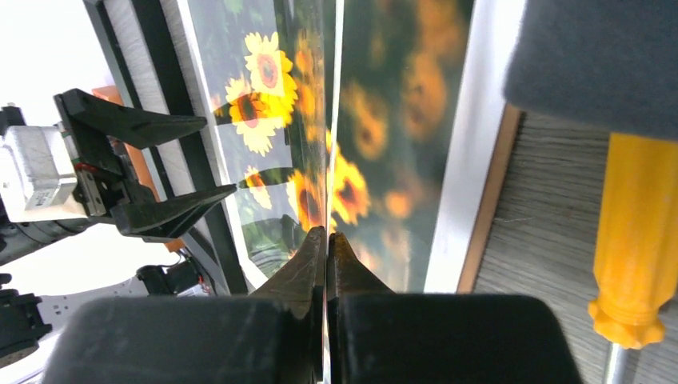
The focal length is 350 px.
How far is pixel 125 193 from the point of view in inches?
11.81

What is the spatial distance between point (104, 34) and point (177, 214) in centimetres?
47.3

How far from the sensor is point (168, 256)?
2.679 ft

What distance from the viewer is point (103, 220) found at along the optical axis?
0.271 m

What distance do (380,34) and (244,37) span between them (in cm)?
12.5

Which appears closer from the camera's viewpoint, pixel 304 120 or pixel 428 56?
pixel 428 56

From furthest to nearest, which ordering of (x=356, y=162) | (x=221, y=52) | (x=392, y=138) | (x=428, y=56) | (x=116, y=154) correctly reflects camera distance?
(x=116, y=154)
(x=221, y=52)
(x=356, y=162)
(x=392, y=138)
(x=428, y=56)

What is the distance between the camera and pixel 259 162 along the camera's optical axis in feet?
0.943

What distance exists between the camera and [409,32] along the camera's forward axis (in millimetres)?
127

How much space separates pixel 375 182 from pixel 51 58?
3.091ft

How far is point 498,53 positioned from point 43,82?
100.0cm

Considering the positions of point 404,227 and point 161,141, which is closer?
point 404,227

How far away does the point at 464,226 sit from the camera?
14.3cm

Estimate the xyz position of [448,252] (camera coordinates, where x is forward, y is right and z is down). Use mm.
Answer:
(155, 51, 25)

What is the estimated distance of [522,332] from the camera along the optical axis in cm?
3.2

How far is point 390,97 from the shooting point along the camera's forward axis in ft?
0.480

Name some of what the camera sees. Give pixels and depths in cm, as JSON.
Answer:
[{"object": "yellow-handled screwdriver", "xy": [632, 241], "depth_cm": 8.6}, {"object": "thin glossy sheet", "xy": [332, 120], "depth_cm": 18.6}]

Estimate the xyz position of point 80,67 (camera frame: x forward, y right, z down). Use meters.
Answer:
(0.807, -0.601, -0.304)
